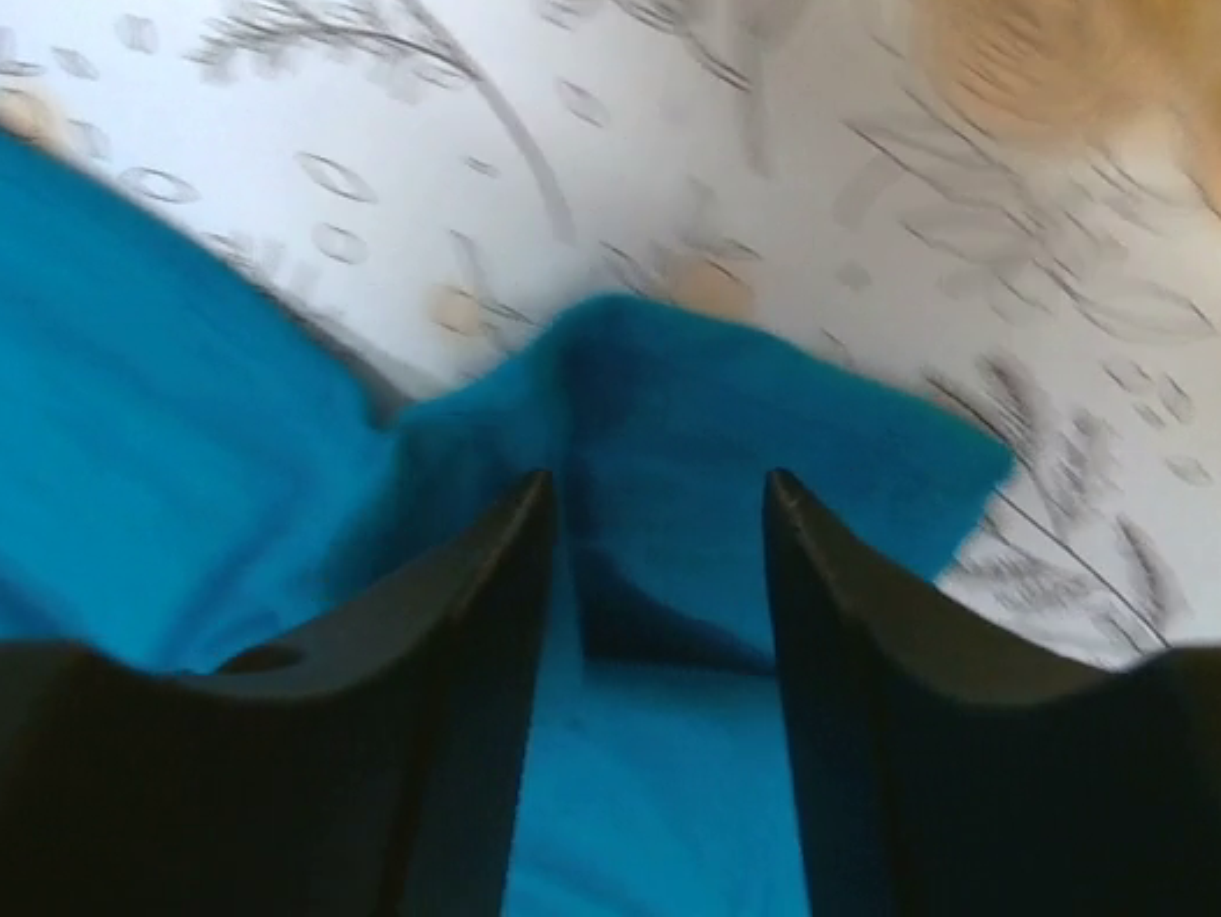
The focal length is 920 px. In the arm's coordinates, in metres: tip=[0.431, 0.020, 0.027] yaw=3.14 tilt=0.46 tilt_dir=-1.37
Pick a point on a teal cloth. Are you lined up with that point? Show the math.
Teal cloth: pixel (161, 477)
Spot straight below the gripper: (663, 456)
Offset right in the image: about -0.095 m
Offset up in the image: about -0.009 m
Image right, in the arm's axes = (cos(yaw), sin(yaw)) = (cos(3.14), sin(3.14)) = (-1.000, 0.002)
Image up, in the arm's axes = (-sin(yaw), cos(yaw)) = (-0.002, -1.000)
Move = offset right * image right + offset up * image up = -0.095 * (-1.000, 0.002) + (-0.009) * (-0.002, -1.000) = (0.095, 0.009) m
Target = tip + move = (0.431, 0.020) + (0.095, 0.009) = (0.526, 0.029) m
Length of the move = sqrt(0.095^2 + 0.009^2) = 0.095 m
Lined up (within 0.02 m)? 0.095 >= 0.02, so no
